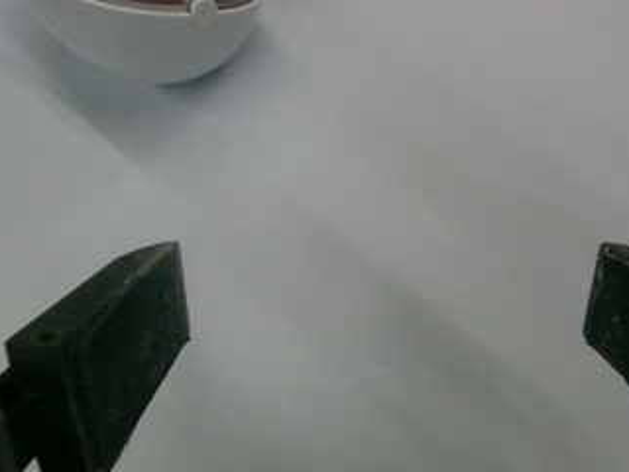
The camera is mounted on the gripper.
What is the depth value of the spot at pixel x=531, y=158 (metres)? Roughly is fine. About 0.16 metres.
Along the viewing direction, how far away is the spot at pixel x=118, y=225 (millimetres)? About 174 millimetres.
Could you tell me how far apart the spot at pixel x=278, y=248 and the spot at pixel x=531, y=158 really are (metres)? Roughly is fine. About 0.11 metres.
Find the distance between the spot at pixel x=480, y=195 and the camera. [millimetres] About 161 millimetres.
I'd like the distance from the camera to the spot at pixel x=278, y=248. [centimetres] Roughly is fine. About 16 centimetres.
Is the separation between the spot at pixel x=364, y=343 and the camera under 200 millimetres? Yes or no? Yes.
